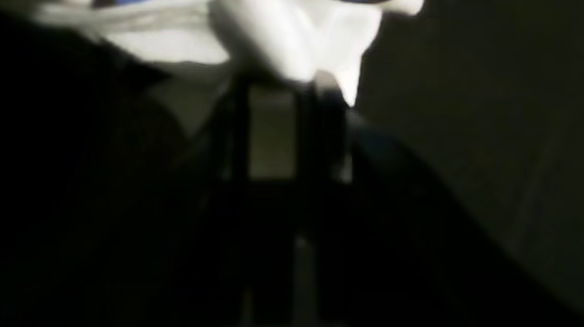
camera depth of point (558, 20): 0.296 metres
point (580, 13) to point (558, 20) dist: 0.024 metres
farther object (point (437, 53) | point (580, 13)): point (580, 13)
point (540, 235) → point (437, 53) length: 0.127 metres
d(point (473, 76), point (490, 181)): 0.051 metres
